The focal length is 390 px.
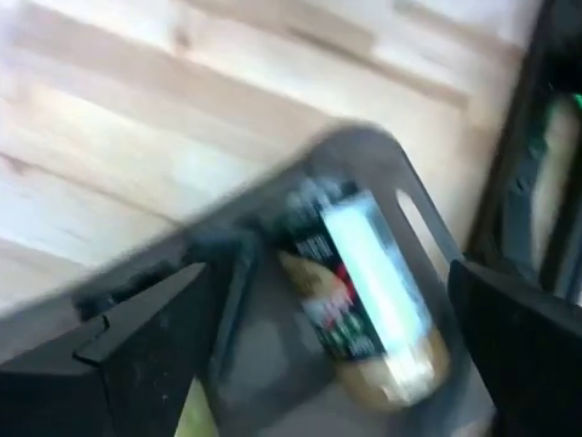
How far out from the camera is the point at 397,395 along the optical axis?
18.5cm

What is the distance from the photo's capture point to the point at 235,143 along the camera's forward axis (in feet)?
0.79

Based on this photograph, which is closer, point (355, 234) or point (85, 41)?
point (355, 234)

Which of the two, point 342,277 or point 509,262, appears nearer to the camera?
point 342,277

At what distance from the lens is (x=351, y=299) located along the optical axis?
18.5 cm

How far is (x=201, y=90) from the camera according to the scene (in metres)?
0.24

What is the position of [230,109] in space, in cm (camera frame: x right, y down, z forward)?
(-3.6, -6.6, 24.1)

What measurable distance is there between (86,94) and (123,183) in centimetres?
5.6

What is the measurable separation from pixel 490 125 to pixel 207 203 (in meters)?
0.19

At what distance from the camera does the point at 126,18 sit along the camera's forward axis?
0.23 metres

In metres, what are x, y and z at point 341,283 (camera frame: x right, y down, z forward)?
(0.024, 0.030, 0.186)

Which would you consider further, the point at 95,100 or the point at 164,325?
the point at 95,100

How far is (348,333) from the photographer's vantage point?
18.9 centimetres

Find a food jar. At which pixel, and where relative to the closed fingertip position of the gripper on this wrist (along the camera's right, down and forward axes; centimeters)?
(367, 306), offset (2.2, 2.2, 7.4)

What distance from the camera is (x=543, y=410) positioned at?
0.07 metres

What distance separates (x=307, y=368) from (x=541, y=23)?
26.8cm

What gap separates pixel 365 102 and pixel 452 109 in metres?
0.06

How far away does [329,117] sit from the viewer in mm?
246
